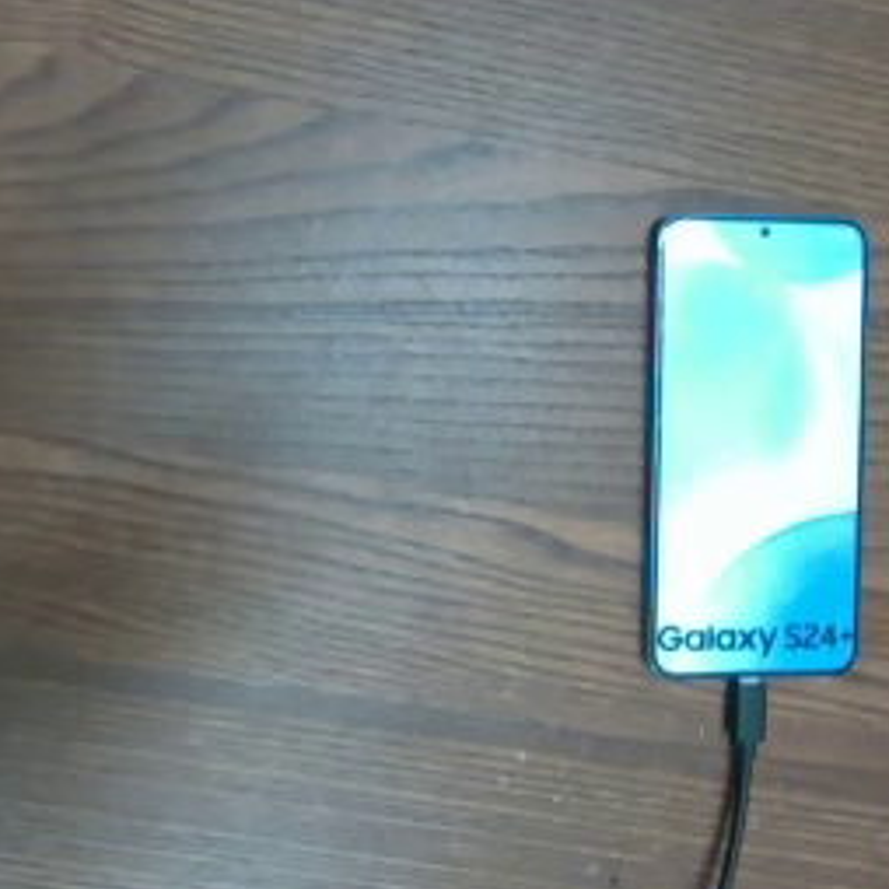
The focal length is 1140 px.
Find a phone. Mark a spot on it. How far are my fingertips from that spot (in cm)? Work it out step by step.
Where the fingertips would meet: pixel (292, 800), depth: about 9.5 cm
Phone: pixel (757, 274), depth: about 38.6 cm
Ahead = object depth - fingertip depth = 38.6 - 9.5 = 29.1 cm
Right of the fingertips: about 15.5 cm
Down from the fingertips: about -7.5 cm
Total distance = sqrt(ahead^2 + right^2 + down^2) = sqrt(29.1^2 + 15.5^2 + (-7.5)^2) = 33.8 cm
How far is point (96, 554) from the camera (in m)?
0.37
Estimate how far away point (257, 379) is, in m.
0.38
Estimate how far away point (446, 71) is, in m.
0.38
